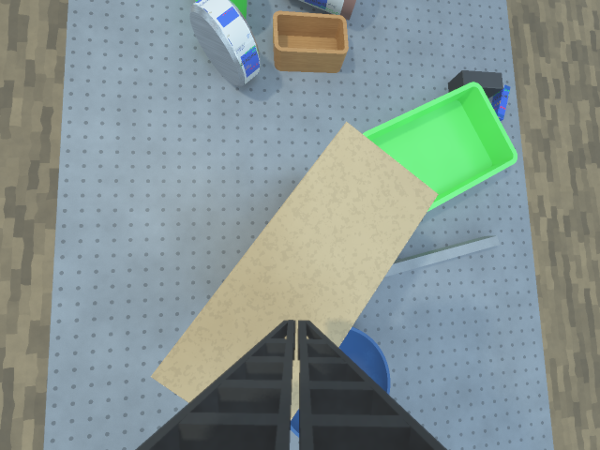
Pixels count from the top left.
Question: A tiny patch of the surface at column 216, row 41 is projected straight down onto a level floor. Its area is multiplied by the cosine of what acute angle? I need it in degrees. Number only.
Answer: 89

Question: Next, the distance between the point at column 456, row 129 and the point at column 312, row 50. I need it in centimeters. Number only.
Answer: 23.8

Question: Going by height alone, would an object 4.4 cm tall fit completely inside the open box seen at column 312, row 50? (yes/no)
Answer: no

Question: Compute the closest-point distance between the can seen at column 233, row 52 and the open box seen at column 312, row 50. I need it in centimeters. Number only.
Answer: 3.1

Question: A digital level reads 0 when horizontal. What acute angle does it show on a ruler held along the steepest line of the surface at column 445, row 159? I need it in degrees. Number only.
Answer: 0

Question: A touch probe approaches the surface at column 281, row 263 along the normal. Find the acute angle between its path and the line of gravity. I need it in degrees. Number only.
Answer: 0

